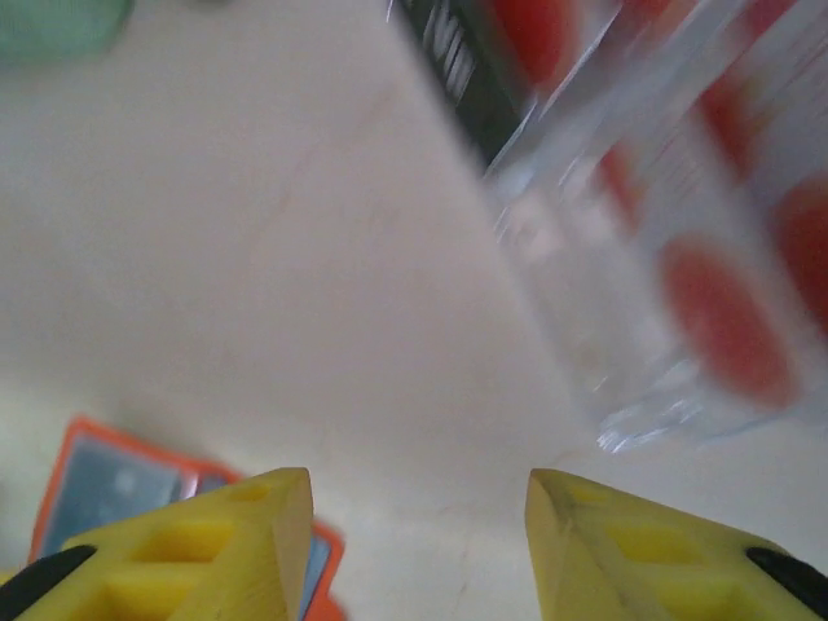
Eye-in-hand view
Q1. How far do I shift left or right to line up with the card holder located at <130, 479>?
A1. It comes to 5.6 inches left.

Q2. How far forward of the tool tip is the card holder located at <130, 479>, along the tool axis?
A2. 4.5 inches more.

